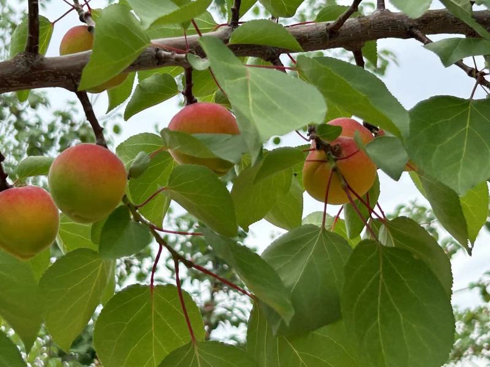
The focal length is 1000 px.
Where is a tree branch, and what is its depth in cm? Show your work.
Location: (92, 118)
Endpoints: (80, 92), (105, 147)
Size in the image = √((105 - 80)² + (147 - 92)²) = 60 px
Actual size ≈ 3.7 cm
Distance from the camera = focal length · actual size / size in the image = 1000 · 3.7 / 60 = 61.7 cm
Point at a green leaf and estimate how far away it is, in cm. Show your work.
Location: (262, 97)
Endpoints: (199, 41), (318, 123)
Size in the image = √((318 - 199)² + (123 - 41)²) = 145 px
Actual size ≈ 6.9 cm
Distance from the camera = focal length · actual size / size in the image = 1000 · 6.9 / 145 = 47.6 cm
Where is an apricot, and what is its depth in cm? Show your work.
Location: (345, 166)
Endpoints: (318, 200), (364, 127)
Size in the image = √((364 - 318)² + (200 - 127)²) = 86 px
Actual size ≈ 5.5 cm
Distance from the camera = focal length · actual size / size in the image = 1000 · 5.5 / 86 = 64.0 cm
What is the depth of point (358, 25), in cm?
65.5
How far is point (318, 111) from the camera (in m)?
0.465
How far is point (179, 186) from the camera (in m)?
0.582
